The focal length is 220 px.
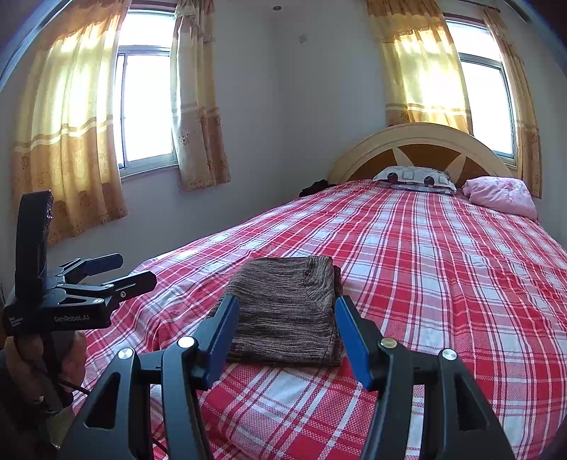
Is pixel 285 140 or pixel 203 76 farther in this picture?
pixel 285 140

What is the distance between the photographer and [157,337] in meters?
0.288

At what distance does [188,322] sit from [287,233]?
460mm

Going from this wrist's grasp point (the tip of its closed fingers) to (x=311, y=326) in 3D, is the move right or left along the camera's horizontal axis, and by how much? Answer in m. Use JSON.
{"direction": "right", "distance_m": 0.033}

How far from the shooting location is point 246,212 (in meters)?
1.896

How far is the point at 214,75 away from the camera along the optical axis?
1244 millimetres

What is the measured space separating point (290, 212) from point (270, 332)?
74.4cm

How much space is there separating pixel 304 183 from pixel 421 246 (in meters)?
1.859

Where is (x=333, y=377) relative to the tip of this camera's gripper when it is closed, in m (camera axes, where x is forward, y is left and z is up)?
(0.101, -0.058, -0.129)

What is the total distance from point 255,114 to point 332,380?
208.0 cm

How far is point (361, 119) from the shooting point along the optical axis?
1677mm

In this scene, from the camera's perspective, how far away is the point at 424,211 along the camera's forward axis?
0.864m

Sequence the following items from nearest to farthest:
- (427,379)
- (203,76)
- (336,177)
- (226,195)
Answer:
(427,379) < (203,76) < (226,195) < (336,177)

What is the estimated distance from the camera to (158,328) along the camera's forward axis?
0.992ft

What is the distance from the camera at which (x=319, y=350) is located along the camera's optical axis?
0.244 m

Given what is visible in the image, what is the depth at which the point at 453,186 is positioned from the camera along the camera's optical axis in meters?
1.143

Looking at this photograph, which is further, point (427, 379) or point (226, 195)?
point (226, 195)

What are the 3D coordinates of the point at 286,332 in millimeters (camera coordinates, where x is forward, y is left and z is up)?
(269, -1, -115)

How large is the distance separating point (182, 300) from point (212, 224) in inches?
52.01

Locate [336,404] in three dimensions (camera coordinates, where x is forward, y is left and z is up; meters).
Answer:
(0.194, -0.058, -0.183)

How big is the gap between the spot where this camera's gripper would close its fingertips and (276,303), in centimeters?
19.3

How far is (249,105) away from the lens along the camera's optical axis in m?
1.673

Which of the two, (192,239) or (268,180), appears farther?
(268,180)

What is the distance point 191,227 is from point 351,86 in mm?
1878

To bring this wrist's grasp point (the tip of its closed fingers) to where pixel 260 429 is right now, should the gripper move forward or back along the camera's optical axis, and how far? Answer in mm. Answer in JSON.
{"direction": "forward", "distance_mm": 43}

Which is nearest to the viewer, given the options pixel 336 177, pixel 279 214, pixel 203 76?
pixel 279 214

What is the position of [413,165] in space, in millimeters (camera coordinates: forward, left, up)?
(1522, -1070, 664)
